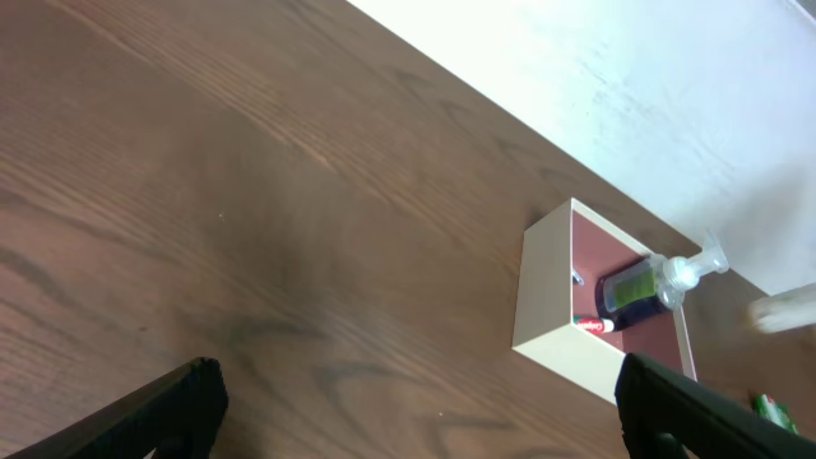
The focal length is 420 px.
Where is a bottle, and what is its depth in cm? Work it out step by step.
Location: (641, 292)
Endpoints: (651, 256), (672, 310)
Span in pixels = sqrt((672 - 651)^2 + (310 - 256)^2) = 58 px
Physical span ≈ 7.2 cm
Depth = focal length * physical span / span in pixels = 420 * 7.2 / 58 = 52.1 cm
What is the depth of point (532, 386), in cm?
46.5
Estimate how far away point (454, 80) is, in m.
0.707
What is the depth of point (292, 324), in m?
0.368
